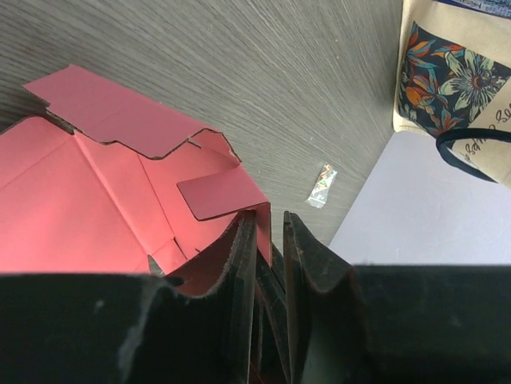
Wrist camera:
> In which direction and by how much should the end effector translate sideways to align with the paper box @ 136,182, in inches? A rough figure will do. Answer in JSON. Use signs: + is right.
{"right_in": -3}
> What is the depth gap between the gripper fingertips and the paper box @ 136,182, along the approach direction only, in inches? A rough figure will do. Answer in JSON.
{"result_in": 2}
